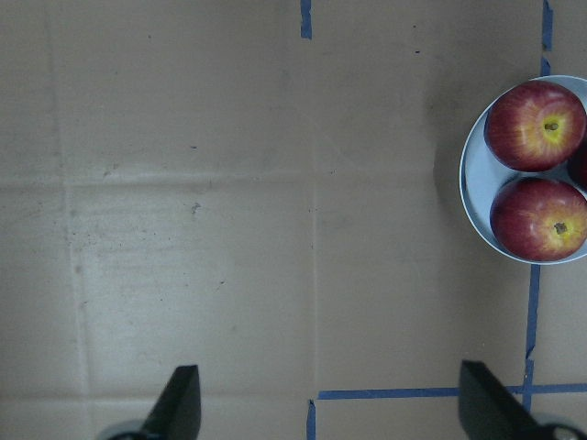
Relative to the apple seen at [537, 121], which way, right or left in the camera view, is the gripper's sideways misalignment?

left

Which side of the apple do I nudge, left or right, so it ends up closer to the middle of the image?

right

